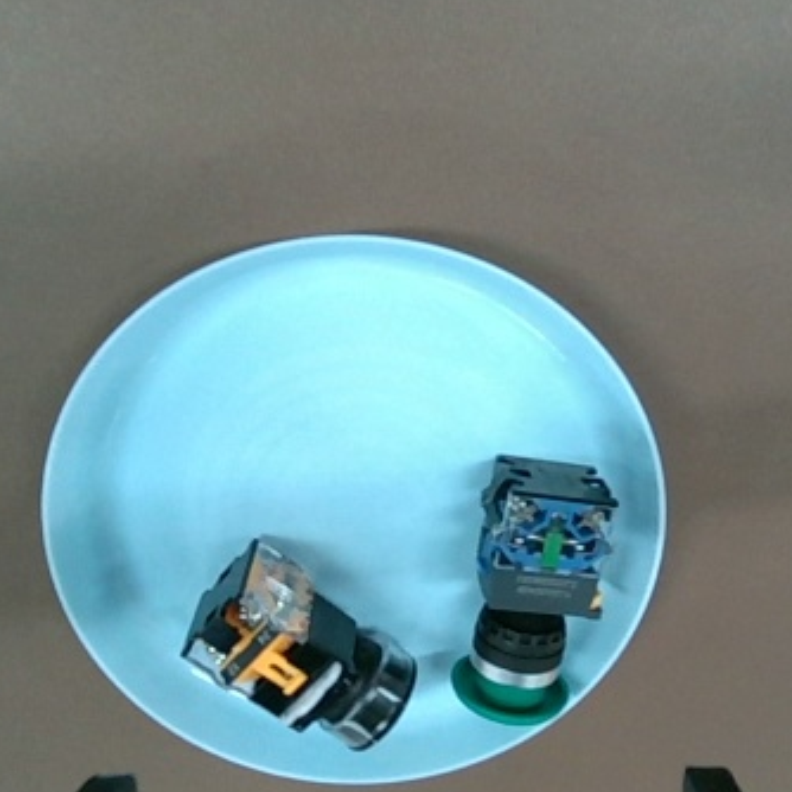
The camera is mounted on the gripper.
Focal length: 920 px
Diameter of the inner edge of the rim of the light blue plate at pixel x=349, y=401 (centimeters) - 17.7 centimetres
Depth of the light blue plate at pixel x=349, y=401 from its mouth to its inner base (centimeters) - 1.8 centimetres
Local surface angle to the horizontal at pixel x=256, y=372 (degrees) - 3°
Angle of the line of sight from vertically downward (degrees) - 20°
